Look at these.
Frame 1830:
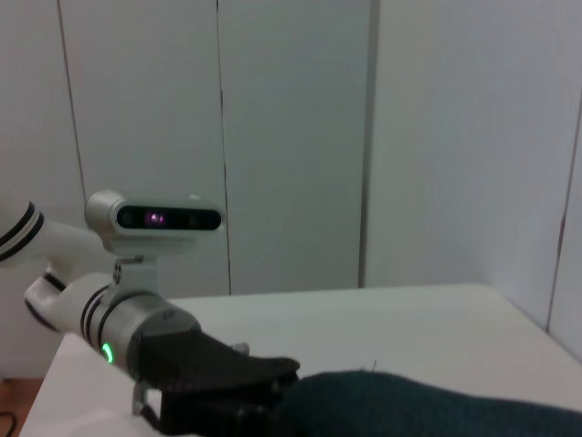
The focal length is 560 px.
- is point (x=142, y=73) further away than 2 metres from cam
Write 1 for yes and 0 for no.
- 0
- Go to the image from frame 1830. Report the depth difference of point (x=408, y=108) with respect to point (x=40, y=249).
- 0.72 metres.
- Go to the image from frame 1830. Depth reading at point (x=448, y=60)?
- 0.92 metres.
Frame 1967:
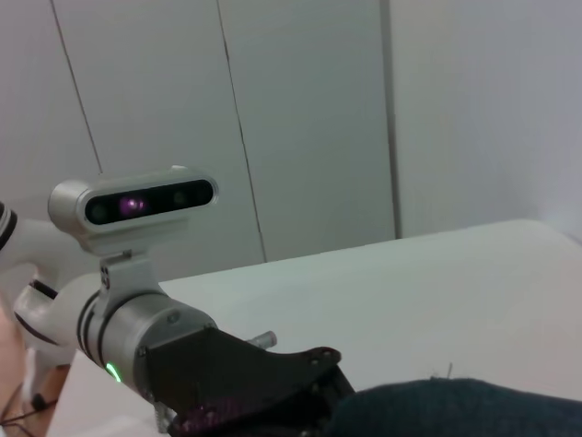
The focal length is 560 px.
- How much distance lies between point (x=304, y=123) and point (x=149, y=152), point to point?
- 0.41 metres.
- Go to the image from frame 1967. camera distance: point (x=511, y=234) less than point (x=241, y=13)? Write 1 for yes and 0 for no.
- 1
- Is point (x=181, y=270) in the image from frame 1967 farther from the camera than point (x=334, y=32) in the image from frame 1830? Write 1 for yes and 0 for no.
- 1
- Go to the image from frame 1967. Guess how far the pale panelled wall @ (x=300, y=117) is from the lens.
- 1.43 metres.
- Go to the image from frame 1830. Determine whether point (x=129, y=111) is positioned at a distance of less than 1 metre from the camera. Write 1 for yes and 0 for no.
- 0
